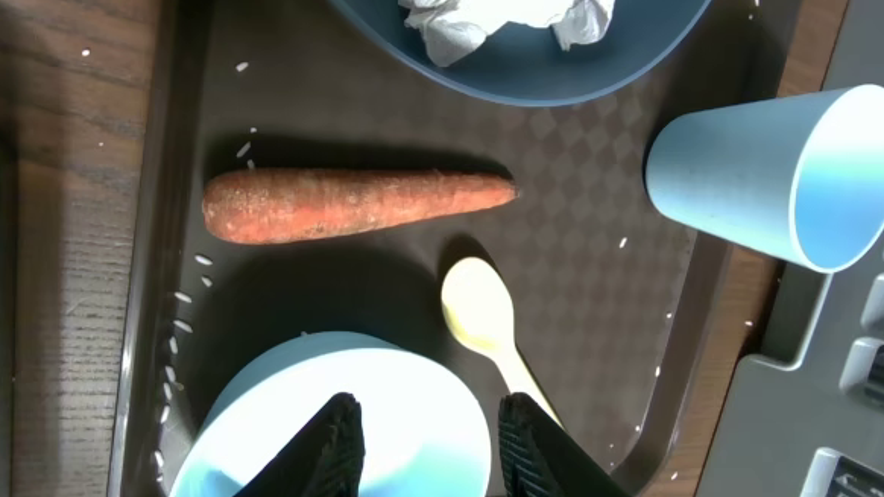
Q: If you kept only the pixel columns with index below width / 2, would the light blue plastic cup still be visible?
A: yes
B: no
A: B: no
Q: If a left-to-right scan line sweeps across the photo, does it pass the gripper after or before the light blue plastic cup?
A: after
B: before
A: B: before
